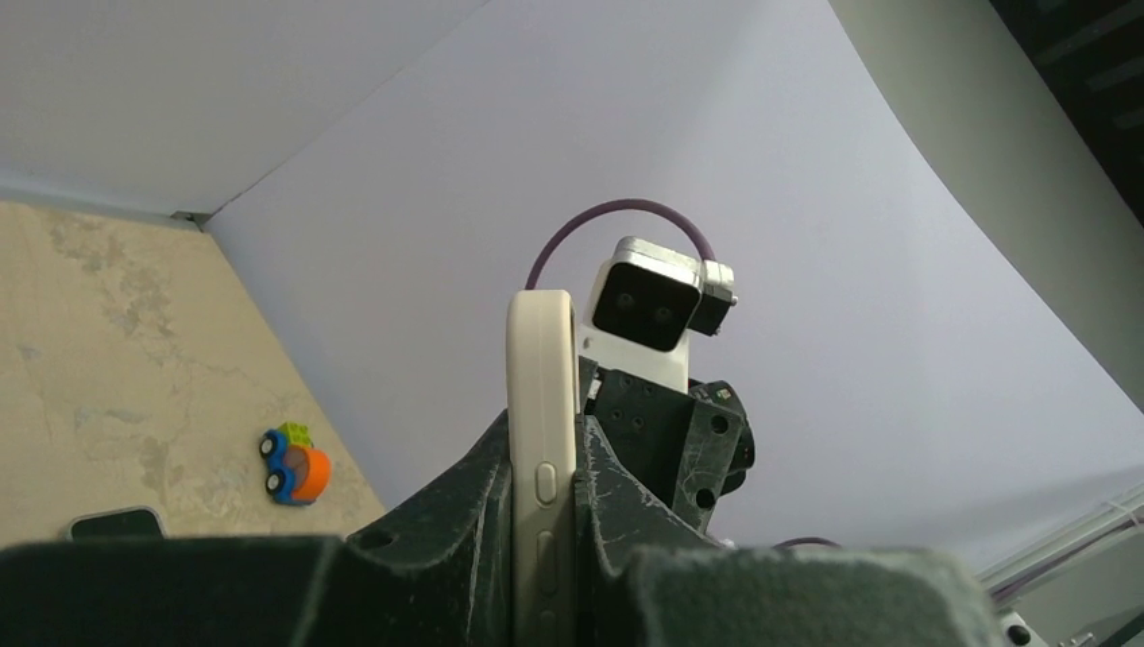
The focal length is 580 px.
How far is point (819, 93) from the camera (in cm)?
79.6
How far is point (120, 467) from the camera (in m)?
0.526
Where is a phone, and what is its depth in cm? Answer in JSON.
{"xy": [132, 522], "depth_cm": 49.5}
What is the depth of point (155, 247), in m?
0.734
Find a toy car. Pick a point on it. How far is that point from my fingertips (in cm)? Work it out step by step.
Where the fingertips would meet: at (549, 424), depth ≈ 14.8 cm
Toy car: at (300, 468), depth ≈ 66.7 cm
Forward = object depth − fingertip depth = 66.7 − 14.8 = 51.9 cm
Right of the fingertips ≈ -31.7 cm
Down from the fingertips ≈ 13.8 cm
Total distance = √(forward² + right² + down²) = √(51.9² + (-31.7)² + 13.8²) = 62.4 cm
